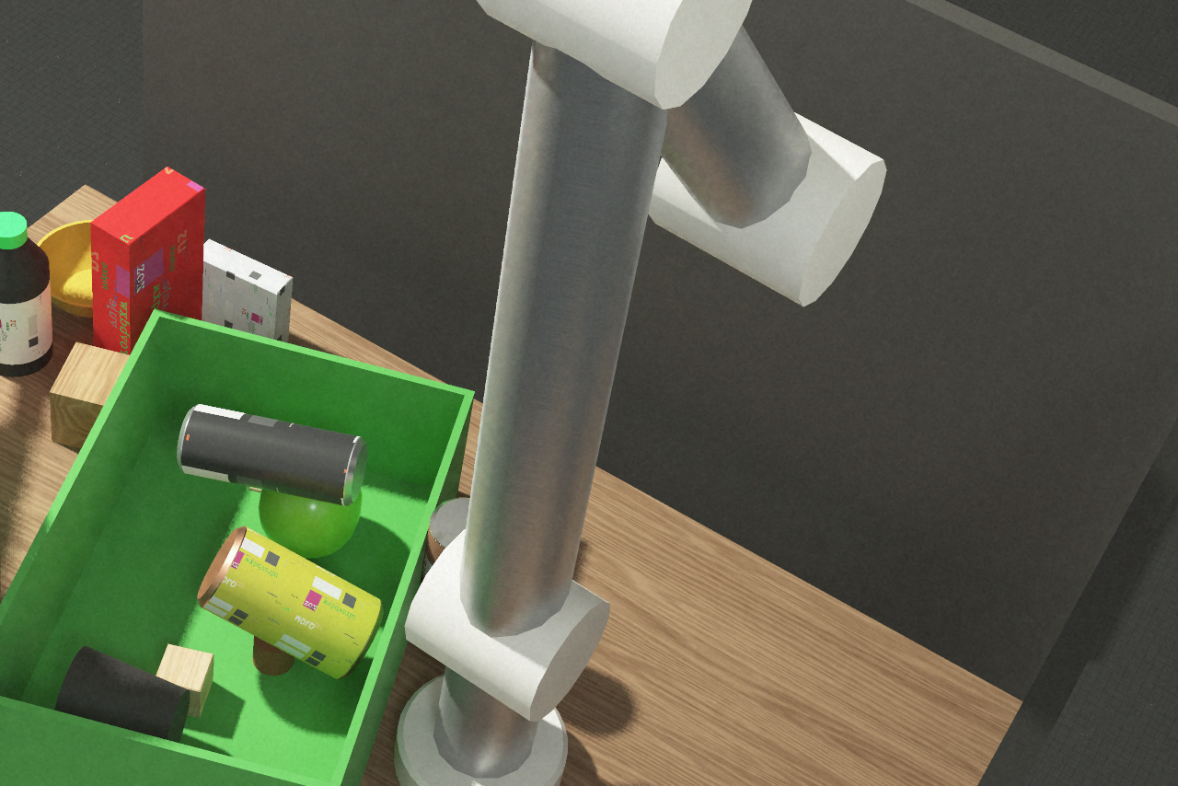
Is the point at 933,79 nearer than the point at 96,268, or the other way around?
the point at 933,79

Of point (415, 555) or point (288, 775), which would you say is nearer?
point (288, 775)

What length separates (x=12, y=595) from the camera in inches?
55.02

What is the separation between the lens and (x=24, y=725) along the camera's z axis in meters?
1.35

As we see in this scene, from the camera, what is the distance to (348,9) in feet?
5.57

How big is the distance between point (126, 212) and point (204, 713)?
1.293 ft

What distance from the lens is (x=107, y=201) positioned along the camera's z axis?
1.85m

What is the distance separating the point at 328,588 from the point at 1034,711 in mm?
575

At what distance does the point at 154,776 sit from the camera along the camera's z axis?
4.464 feet

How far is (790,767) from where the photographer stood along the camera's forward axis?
154.6 centimetres

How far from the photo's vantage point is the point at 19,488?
1613 mm

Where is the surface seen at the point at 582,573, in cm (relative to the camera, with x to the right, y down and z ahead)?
(-0.6, 14.5, 164.2)

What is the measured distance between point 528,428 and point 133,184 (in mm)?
2188

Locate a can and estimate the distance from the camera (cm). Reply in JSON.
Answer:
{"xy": [271, 455], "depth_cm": 150.6}

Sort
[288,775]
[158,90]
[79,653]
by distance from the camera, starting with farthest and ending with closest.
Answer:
[158,90] → [79,653] → [288,775]

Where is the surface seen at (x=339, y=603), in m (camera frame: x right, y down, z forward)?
(-0.180, 0.151, 1.472)

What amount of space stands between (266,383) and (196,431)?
12.6 cm

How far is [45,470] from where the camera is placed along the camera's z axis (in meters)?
1.63
